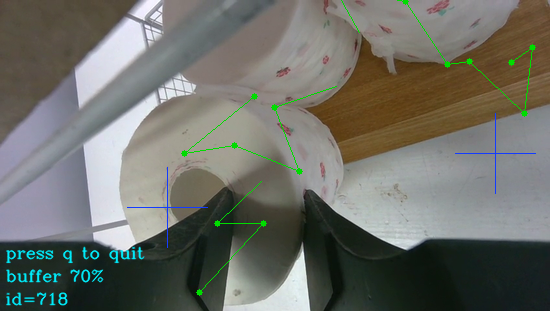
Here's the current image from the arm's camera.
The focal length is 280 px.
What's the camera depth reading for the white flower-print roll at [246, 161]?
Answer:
About 12.9cm.
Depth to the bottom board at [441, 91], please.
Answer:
About 20.8cm.
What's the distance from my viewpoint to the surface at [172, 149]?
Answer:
About 14.4cm.
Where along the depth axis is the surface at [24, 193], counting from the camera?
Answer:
About 46.8cm.
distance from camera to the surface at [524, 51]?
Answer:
About 18.2cm.
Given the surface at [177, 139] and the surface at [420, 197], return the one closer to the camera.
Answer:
The surface at [177, 139].
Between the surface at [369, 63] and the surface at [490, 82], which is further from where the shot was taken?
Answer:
The surface at [369, 63].
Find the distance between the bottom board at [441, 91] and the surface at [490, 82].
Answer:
About 3.0cm.
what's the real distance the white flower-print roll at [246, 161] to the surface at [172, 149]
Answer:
About 4.2cm.
